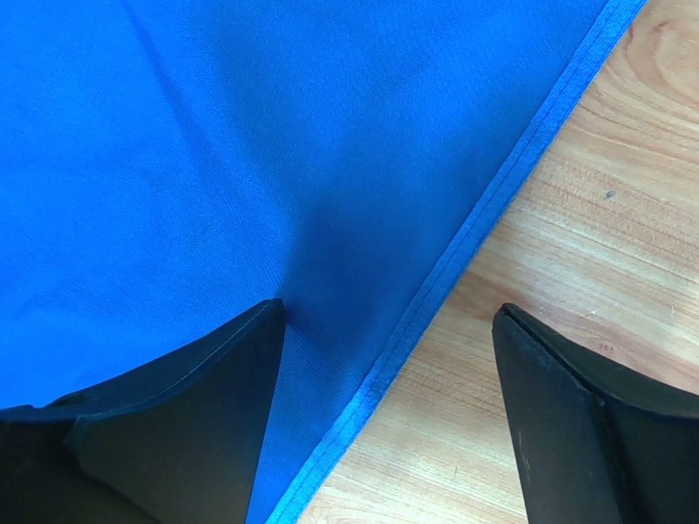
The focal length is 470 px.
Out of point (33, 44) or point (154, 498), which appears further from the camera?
point (33, 44)

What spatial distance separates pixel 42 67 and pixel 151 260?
6.7cm

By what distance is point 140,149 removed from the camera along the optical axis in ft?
0.501

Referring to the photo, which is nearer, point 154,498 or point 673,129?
point 154,498

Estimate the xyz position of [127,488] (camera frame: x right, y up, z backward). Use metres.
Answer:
(-0.030, -0.031, -0.067)

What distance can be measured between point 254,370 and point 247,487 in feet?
0.093

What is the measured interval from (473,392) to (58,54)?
0.555 feet

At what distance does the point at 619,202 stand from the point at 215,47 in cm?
13.3

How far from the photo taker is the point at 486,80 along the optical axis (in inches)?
5.39

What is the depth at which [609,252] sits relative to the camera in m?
0.142

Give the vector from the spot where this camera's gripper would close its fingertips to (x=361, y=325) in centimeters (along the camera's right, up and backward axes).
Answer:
(-0.8, -0.4, -0.5)

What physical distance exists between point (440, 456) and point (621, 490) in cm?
10.2

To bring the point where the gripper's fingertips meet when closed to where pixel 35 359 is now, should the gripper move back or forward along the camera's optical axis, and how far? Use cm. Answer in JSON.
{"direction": "forward", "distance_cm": 2.0}

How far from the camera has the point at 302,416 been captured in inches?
6.35

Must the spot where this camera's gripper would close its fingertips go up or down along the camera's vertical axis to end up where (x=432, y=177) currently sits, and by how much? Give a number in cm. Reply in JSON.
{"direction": "up", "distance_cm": 4.3}

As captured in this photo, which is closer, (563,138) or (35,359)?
(563,138)

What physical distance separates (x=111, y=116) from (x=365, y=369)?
0.372 feet

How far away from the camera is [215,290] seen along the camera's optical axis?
158 millimetres

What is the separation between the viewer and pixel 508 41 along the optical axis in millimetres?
134

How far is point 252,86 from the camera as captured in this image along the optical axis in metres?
0.145

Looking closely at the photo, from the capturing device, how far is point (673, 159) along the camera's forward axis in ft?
0.445

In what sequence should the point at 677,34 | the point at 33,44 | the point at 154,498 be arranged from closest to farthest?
1. the point at 154,498
2. the point at 677,34
3. the point at 33,44

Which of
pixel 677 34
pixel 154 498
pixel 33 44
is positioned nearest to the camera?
pixel 154 498

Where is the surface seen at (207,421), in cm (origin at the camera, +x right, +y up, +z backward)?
(-2.7, -3.1, -9.4)

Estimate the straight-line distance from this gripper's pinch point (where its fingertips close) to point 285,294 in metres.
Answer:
0.034

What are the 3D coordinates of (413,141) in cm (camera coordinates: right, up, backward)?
(2.0, 3.7, -14.3)

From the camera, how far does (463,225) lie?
145mm
